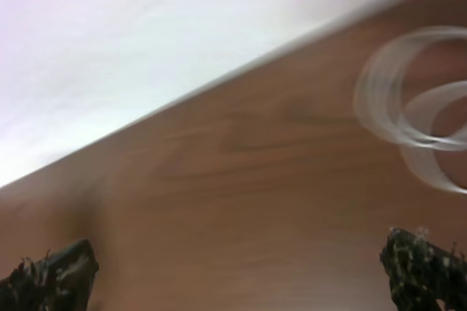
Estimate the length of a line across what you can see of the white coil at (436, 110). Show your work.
Actual span ≈ 14.9 cm
Opposite edges: (436, 27), (436, 187)
Apparent span = 187 - 27 = 160 px
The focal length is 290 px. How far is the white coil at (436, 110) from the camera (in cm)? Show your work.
Distance from the camera = focal length · actual span / apparent span = 290 · 14.9 / 160 = 27.0 cm
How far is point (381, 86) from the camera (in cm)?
28.6
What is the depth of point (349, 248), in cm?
28.0
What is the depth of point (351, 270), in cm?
27.5
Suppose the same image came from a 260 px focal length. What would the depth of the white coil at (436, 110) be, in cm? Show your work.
Distance from the camera = focal length · actual span / apparent span = 260 · 14.9 / 160 = 24.2 cm
